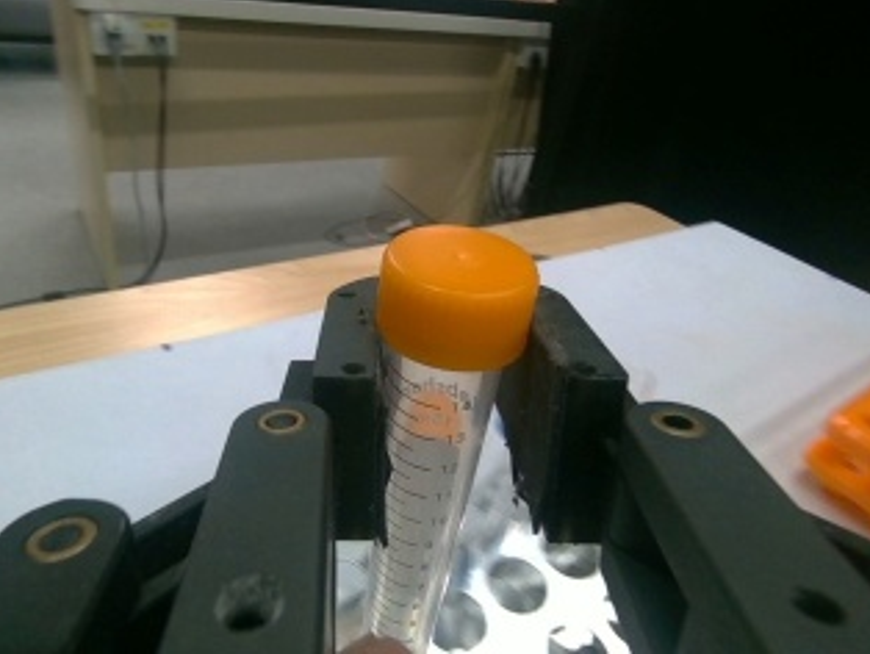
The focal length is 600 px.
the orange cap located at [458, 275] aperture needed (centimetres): 2
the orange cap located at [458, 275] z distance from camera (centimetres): 9
